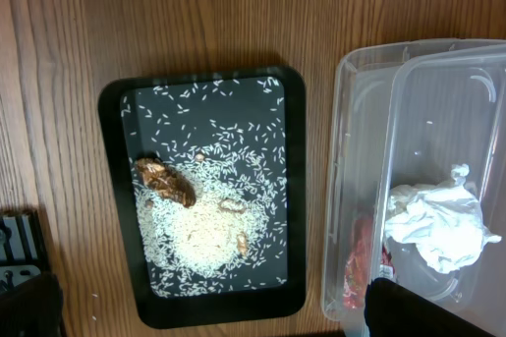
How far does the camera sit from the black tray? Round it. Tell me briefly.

The range from the camera to the black tray is 16 inches.

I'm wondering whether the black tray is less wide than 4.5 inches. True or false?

false

